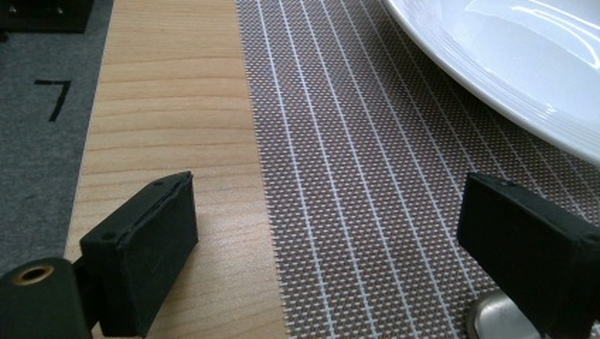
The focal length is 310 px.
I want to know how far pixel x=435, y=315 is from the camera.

About 9.8 centimetres.

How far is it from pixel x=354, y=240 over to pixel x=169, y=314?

About 6.3 centimetres.

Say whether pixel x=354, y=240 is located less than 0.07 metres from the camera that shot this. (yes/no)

No.

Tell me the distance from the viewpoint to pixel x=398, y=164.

About 12.7 centimetres.

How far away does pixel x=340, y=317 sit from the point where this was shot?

About 9.5 centimetres.

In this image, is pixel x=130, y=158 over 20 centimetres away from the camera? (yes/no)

No.

